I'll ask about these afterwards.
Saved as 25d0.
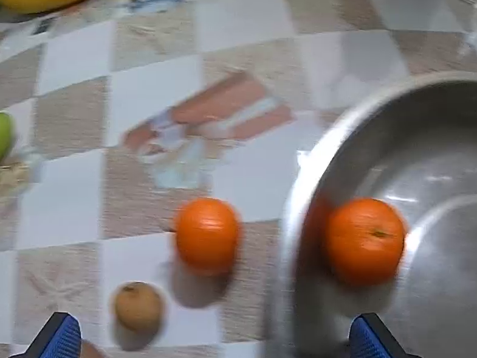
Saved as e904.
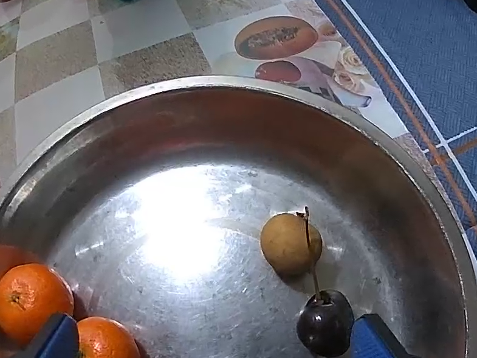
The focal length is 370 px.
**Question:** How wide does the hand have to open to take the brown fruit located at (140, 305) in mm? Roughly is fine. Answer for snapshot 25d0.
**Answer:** roughly 26mm

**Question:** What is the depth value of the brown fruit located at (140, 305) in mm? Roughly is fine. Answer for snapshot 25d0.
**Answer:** Estimated at 170mm.

